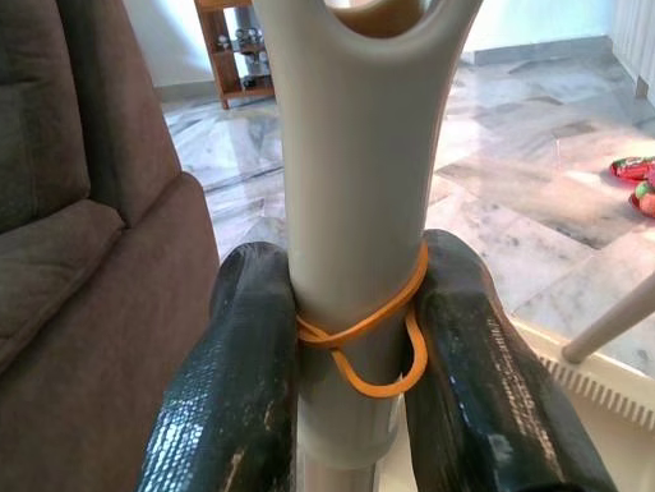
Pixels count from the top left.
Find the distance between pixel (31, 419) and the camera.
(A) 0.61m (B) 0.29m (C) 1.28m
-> (A) 0.61m
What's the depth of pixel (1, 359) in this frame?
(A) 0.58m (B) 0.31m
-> (A) 0.58m
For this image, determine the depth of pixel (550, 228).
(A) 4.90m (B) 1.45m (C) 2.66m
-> (B) 1.45m
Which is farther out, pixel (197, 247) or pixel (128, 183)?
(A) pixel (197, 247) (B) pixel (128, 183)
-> (A) pixel (197, 247)
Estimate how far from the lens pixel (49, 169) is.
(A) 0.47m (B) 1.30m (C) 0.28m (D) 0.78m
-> (D) 0.78m
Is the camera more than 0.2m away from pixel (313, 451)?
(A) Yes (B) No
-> (B) No
